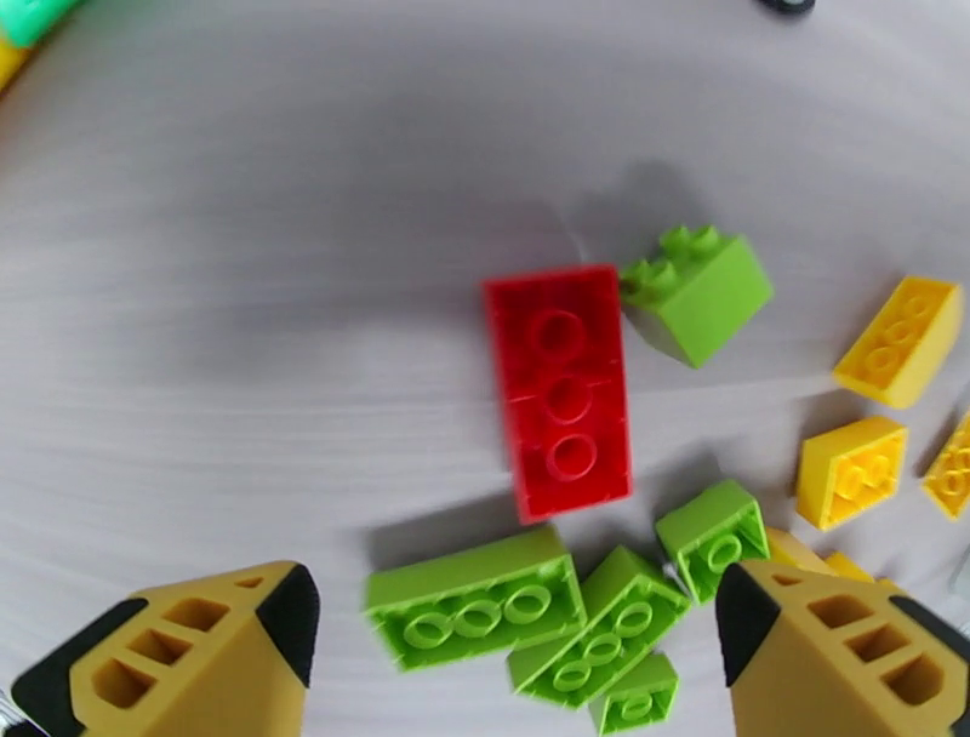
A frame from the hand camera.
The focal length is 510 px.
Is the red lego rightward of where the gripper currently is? Yes
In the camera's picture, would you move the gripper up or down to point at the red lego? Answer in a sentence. Nudge it up.
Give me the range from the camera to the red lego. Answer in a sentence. It's roughly 12.3 cm from the lens.
